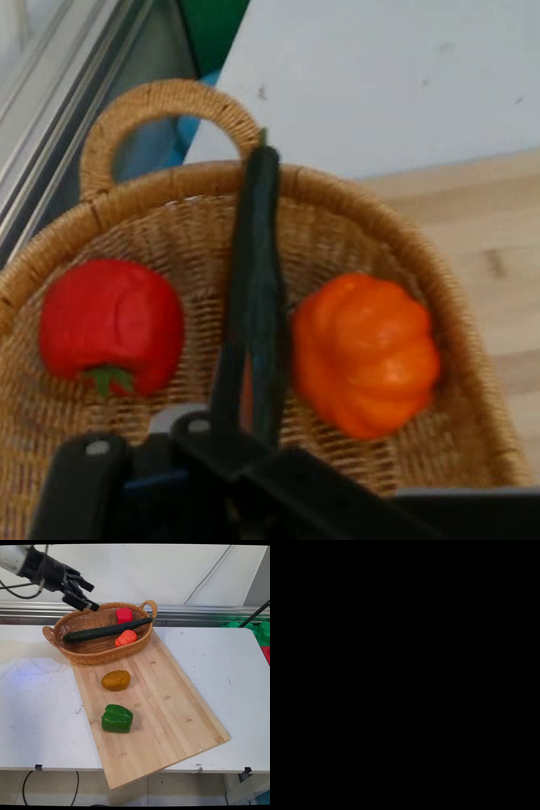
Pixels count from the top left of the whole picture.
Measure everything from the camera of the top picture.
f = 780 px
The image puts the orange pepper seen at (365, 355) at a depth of 366 mm.
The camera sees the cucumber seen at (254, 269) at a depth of 397 mm.
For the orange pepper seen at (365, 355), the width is 77 mm.
